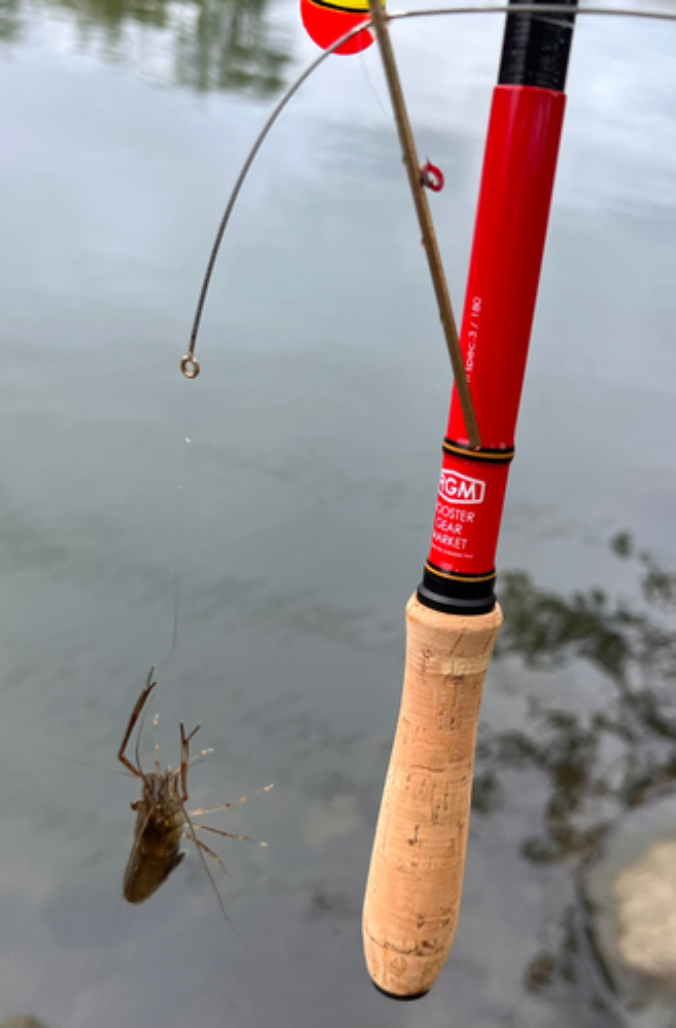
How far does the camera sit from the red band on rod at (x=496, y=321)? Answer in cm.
34.7

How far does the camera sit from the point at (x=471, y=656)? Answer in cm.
37.0

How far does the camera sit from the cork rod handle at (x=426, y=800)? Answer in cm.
37.6

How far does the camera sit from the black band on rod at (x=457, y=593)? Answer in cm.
37.0

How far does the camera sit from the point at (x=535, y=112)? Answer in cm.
33.2

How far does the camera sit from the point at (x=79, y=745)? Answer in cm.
55.2

